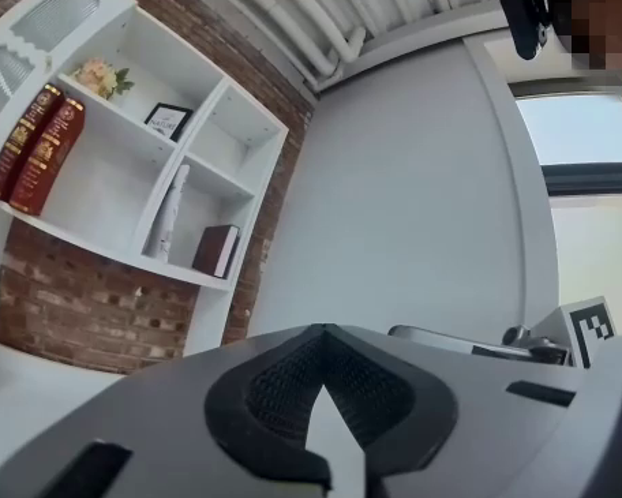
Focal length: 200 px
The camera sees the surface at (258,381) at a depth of 0.067m.
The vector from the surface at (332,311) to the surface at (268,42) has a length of 1.555m.
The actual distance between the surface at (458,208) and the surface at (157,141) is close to 0.922m.
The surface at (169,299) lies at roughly 0.734m from the camera.
